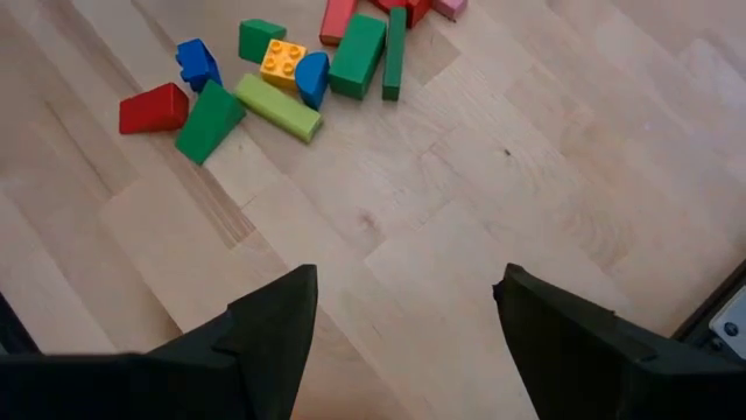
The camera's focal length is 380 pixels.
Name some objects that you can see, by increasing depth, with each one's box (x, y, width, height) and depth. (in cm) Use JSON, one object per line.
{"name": "blue toy brick", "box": [295, 51, 35, 59], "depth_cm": 30.3}
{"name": "red wooden block", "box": [119, 83, 70, 51], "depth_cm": 30.4}
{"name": "green rectangular block", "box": [329, 14, 57, 85], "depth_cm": 30.4}
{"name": "blue toy brick", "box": [176, 38, 47, 54], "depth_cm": 30.8}
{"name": "green rectangular block", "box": [176, 80, 70, 86], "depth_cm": 30.8}
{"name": "green rectangular block", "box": [235, 74, 87, 70], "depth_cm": 31.1}
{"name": "orange toy brick", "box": [260, 40, 47, 50], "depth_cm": 31.2}
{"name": "green rectangular block", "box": [382, 7, 25, 93], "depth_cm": 31.4}
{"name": "green rectangular block", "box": [239, 19, 48, 45], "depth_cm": 32.1}

